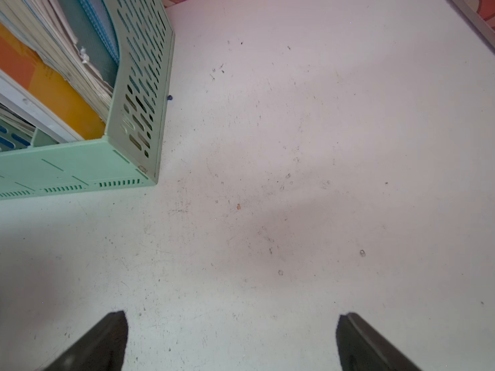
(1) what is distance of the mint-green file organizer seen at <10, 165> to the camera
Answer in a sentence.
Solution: The mint-green file organizer seen at <10, 165> sits about 23.3 cm away.
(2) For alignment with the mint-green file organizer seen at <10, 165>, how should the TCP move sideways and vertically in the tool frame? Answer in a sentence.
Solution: Translate 23.8 cm to the left and 1.4 cm up.
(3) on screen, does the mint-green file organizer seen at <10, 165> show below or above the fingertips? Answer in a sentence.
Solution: The mint-green file organizer seen at <10, 165> appears above the fingertips in the frame.
